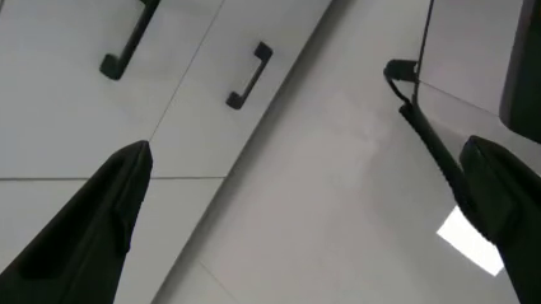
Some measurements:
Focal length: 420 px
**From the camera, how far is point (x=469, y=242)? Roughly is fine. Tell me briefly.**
The camera sees point (x=469, y=242) at a depth of 26 inches.

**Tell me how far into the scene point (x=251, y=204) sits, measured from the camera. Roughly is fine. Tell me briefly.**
Looking through the camera, point (x=251, y=204) is about 32 inches away.

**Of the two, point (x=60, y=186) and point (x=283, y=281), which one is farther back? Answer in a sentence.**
Of point (x=60, y=186) and point (x=283, y=281), the camera is farther from point (x=283, y=281).

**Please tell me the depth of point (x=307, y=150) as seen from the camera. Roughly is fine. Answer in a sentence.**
The estimated depth of point (x=307, y=150) from the camera is 31 inches.

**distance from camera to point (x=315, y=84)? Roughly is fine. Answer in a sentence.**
The estimated depth of point (x=315, y=84) from the camera is 30 inches.

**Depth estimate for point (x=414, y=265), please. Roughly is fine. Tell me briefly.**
The camera's distance to point (x=414, y=265) comes out to 27 inches.

